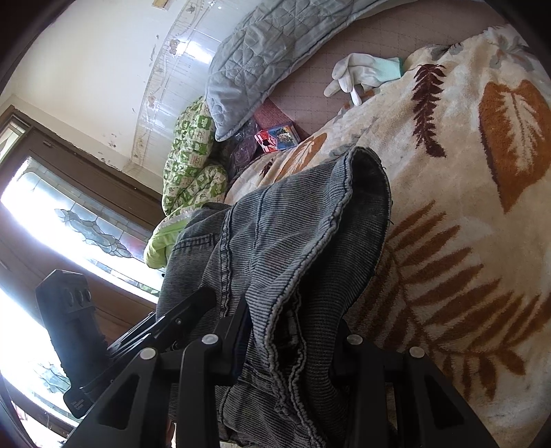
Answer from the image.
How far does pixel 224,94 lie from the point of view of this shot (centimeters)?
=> 32.2 centimeters.
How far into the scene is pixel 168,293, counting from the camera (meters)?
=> 0.178 meters.
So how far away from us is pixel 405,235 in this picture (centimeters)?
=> 14.7 centimeters.
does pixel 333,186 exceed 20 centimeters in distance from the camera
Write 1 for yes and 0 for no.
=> 0
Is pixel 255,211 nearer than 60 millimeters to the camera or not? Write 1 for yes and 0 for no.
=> 0
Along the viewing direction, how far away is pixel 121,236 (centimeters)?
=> 91.5 centimeters.
